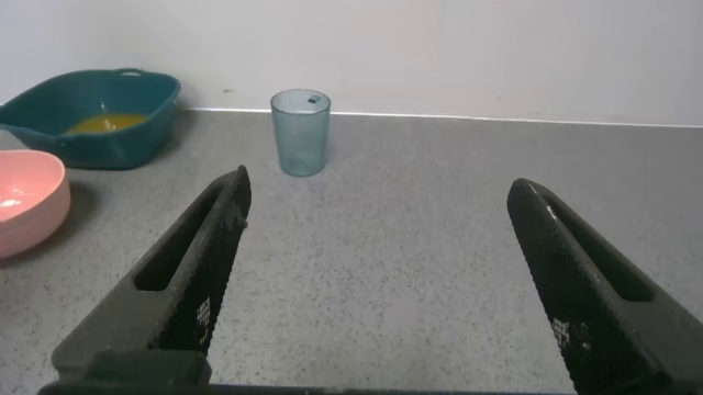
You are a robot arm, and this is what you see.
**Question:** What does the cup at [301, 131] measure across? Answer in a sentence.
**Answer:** It's about 0.074 metres across.

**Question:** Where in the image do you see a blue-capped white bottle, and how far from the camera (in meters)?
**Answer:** The camera can't see the blue-capped white bottle from here.

